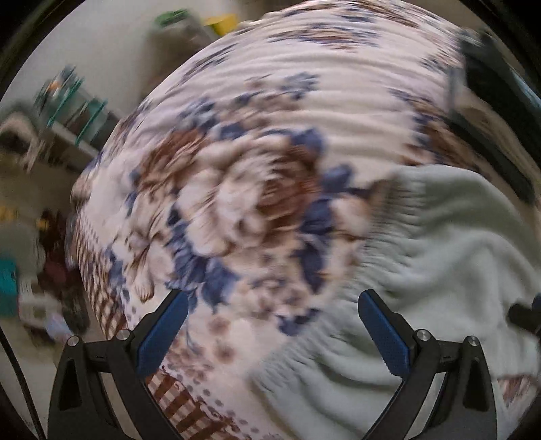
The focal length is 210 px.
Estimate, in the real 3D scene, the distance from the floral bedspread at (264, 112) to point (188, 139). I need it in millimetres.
It's about 126 mm.
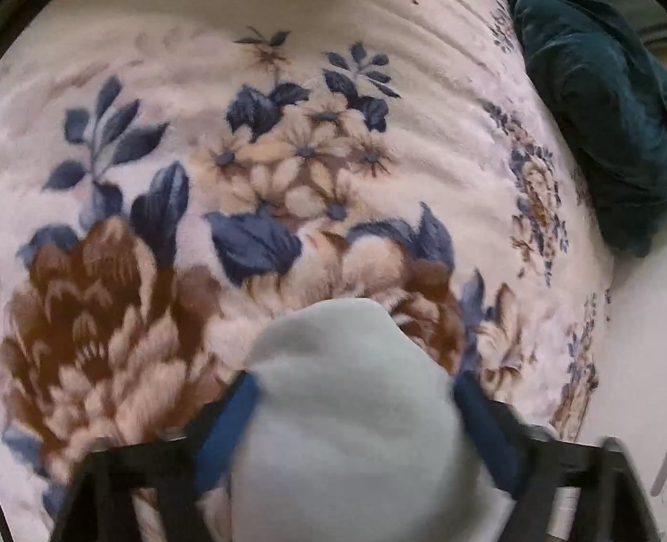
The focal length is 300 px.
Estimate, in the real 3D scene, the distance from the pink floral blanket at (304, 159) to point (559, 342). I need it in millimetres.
It's about 397 mm.
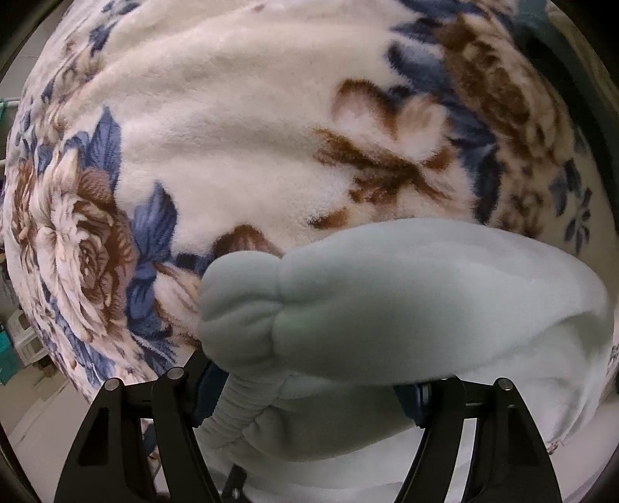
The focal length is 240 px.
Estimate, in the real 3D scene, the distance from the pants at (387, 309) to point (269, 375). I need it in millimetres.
It's about 53 mm.
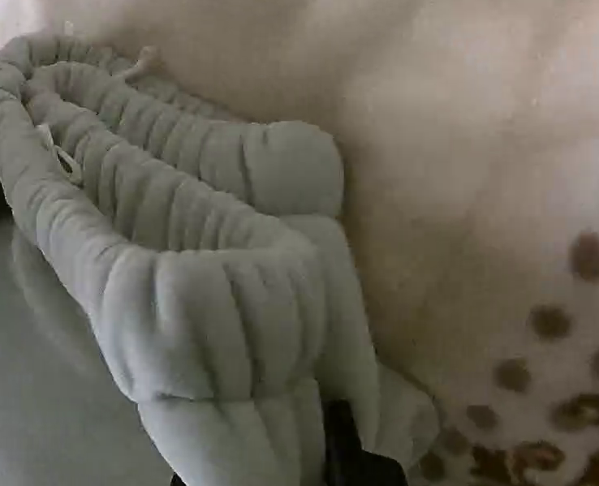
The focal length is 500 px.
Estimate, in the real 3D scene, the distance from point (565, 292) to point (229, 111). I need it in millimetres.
It's about 93 mm.
